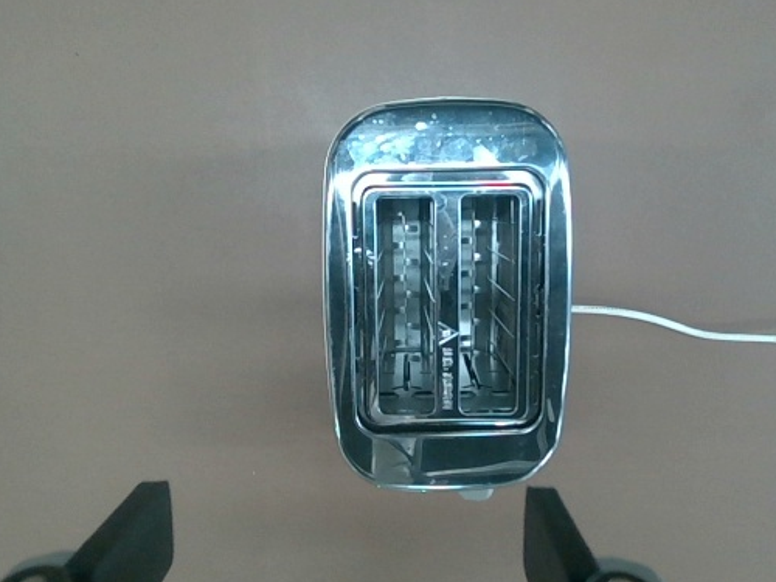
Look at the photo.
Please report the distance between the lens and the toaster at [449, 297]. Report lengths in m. approximately 0.376 m
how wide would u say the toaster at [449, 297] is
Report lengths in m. approximately 0.154 m
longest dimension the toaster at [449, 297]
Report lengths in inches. approximately 9.7 in
